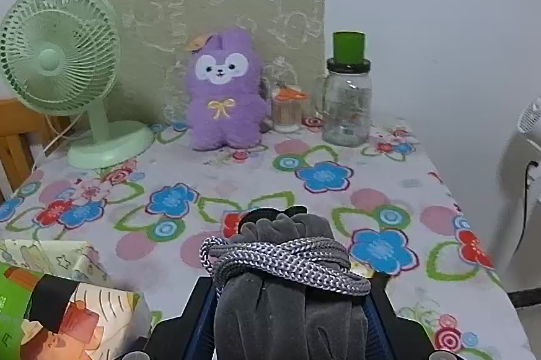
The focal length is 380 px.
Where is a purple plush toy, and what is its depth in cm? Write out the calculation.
Pixel: (227, 109)
Edge pixels: (188, 90), (259, 87)
Apparent size = sqrt((259 - 188)^2 + (90 - 87)^2) = 71 px
Physical size: about 12.5 cm
Depth = focal length * physical size / apparent size = 380 * 12.5 / 71 = 66.9 cm
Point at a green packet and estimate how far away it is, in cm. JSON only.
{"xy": [51, 327], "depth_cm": 10.6}
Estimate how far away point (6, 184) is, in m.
0.822
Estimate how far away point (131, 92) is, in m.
0.731
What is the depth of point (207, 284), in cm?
11.2
